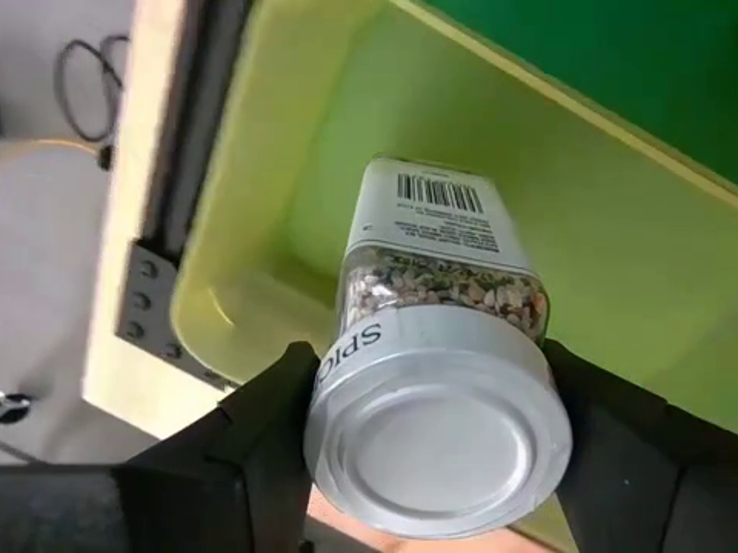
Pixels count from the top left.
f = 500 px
How far into the scene is the point at 146,79, counting from the camera? 18.0 cm.
Could you figure out which of the point at 466,440 and the point at 154,401 is farther away? The point at 154,401.
I want to know how far the point at 56,126 is from the camera. 123.9 cm.
the depth at the point at 697,347? 19.1 cm.
Tell me the depth offset from the point at 534,449 to the point at 189,218. 12.1 cm.
I'm wondering how far the point at 534,449 is from the point at 466,440. 1.1 cm.
I want to know how far the point at 146,79 is from the point at 154,401. 19.1 cm.
